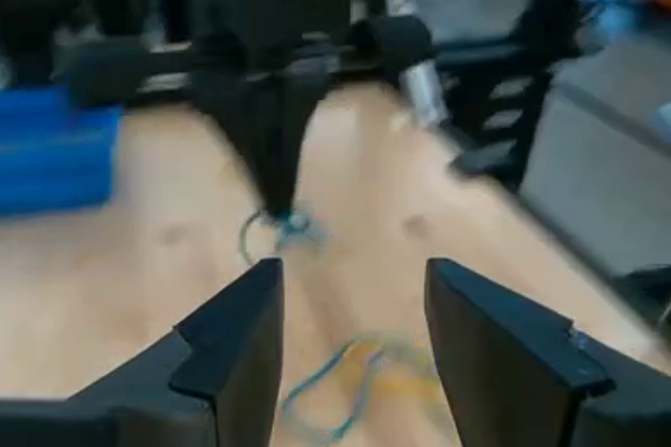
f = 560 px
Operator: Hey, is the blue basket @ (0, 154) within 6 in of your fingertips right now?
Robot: nope
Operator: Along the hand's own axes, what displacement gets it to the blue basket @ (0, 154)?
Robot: left: 8.6 in, down: 1.9 in, forward: 10.5 in
